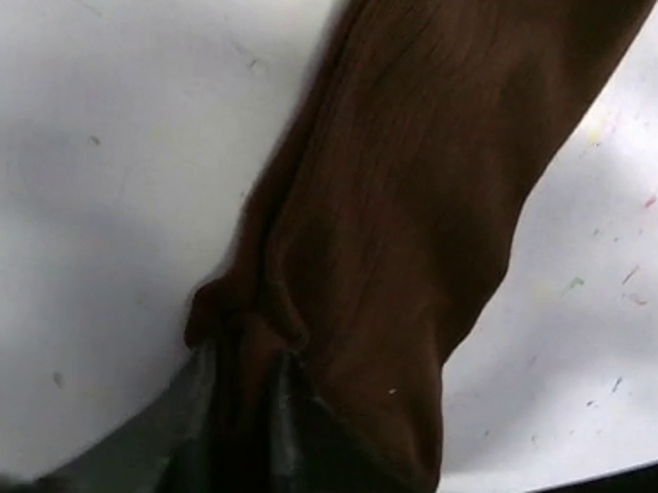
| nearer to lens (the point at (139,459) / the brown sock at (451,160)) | the point at (139,459) |
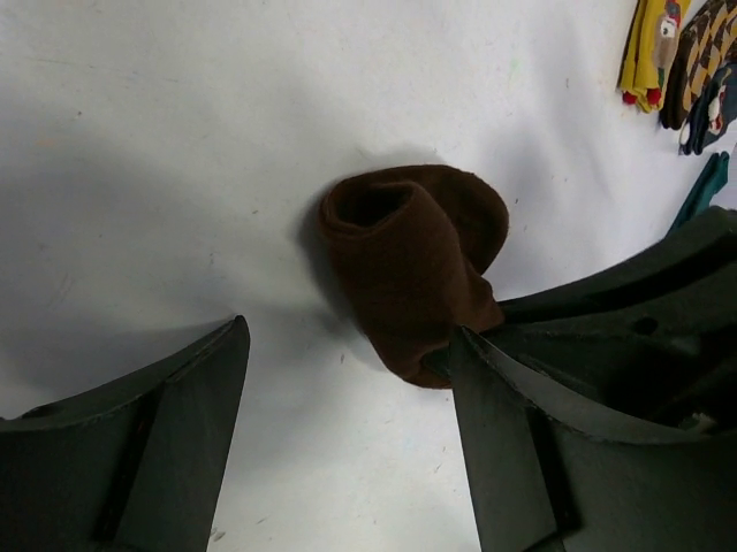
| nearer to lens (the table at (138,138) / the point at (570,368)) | the table at (138,138) |
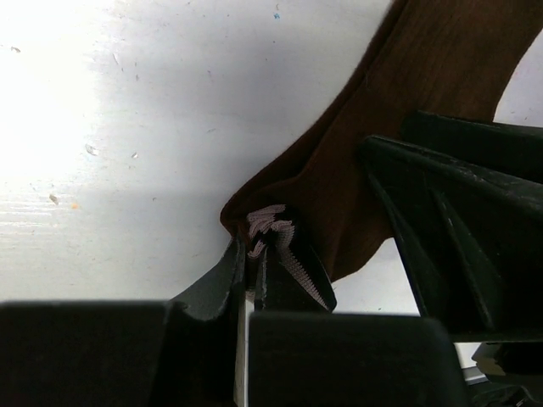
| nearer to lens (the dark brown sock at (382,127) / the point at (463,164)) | the point at (463,164) |
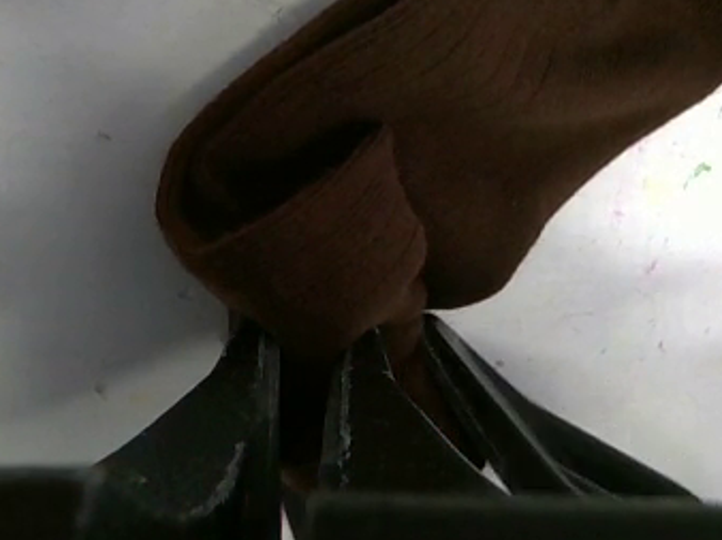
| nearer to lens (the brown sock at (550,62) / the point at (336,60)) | the point at (336,60) |
